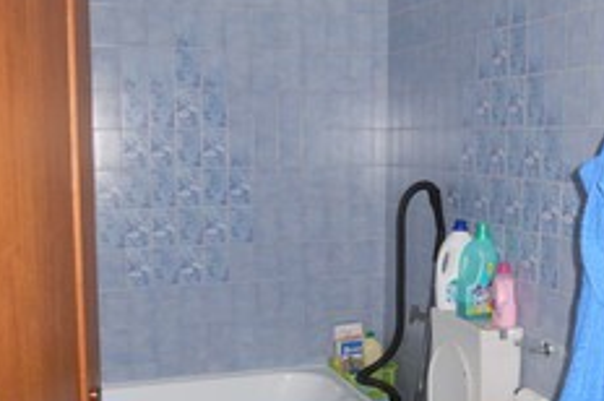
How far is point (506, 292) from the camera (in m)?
3.00
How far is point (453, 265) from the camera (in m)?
3.22
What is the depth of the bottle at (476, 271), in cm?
313.3
